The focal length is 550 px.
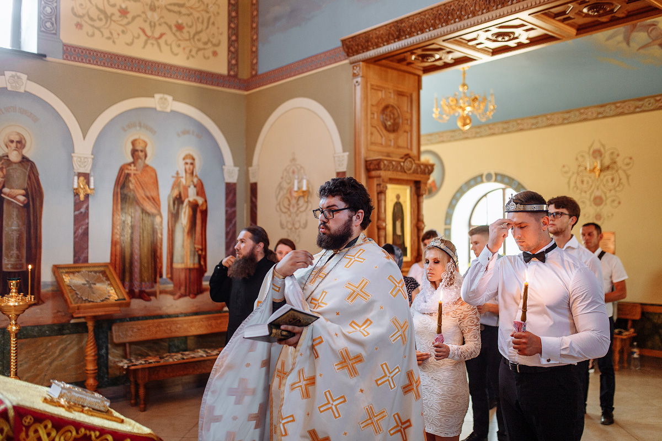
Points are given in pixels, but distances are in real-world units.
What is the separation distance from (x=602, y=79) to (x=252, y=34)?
19.9 feet

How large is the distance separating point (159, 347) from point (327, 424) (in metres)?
4.70

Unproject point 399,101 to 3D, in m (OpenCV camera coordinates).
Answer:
(0.78, -1.36, 6.30)

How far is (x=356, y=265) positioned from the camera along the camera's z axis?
9.11 feet

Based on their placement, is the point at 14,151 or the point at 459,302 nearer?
the point at 459,302

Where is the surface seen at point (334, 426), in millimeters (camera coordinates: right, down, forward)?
(14, 937, 2510)

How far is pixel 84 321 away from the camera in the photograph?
6.11m

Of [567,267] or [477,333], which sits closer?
[567,267]

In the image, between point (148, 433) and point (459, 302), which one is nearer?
point (148, 433)

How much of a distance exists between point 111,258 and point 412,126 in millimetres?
3829

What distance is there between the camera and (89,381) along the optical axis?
18.8 ft

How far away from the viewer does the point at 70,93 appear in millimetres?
6219

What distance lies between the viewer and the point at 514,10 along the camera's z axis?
466cm

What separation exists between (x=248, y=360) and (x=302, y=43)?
15.9 ft

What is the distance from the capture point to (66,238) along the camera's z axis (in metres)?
6.14

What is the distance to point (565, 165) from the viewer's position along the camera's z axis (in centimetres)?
1064

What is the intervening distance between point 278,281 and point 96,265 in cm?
408

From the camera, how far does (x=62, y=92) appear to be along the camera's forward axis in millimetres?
6160

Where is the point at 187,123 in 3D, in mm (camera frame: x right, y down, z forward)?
(-1841, -1248, 7070)

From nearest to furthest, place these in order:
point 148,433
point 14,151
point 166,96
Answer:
1. point 148,433
2. point 14,151
3. point 166,96

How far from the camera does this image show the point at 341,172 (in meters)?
6.22

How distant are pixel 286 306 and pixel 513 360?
51.5 inches

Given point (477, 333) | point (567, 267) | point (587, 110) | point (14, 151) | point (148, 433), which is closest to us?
point (148, 433)
